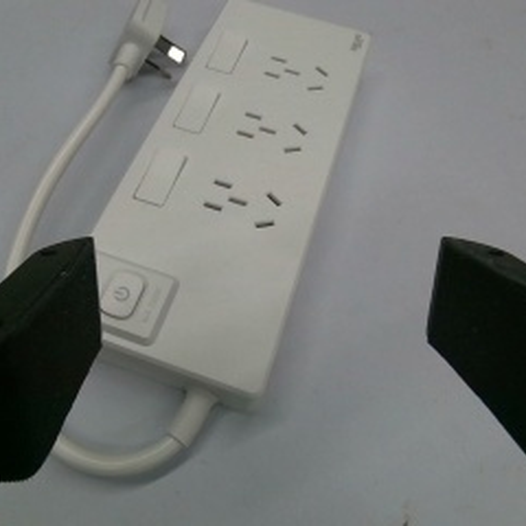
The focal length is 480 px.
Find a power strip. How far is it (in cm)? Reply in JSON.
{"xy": [204, 229], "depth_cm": 19.6}
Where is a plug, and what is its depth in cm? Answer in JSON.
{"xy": [143, 40], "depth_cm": 24.2}
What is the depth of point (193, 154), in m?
0.214
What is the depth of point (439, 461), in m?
0.182
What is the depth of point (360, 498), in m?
0.174
